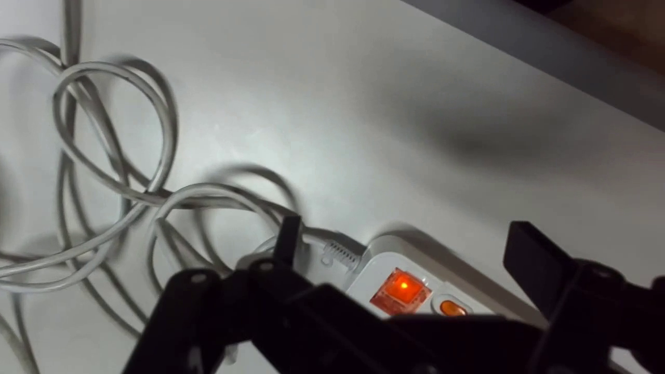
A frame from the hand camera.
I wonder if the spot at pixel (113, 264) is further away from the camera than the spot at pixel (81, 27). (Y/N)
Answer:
Y
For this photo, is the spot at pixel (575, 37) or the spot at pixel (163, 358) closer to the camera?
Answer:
the spot at pixel (163, 358)
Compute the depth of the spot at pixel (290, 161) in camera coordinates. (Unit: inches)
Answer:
approx. 12.4 inches
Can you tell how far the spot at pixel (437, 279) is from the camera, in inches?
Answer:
approx. 11.2 inches
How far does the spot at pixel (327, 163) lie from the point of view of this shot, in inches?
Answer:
approx. 12.2 inches
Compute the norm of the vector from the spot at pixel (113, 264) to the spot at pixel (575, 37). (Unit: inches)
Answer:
approx. 16.8 inches
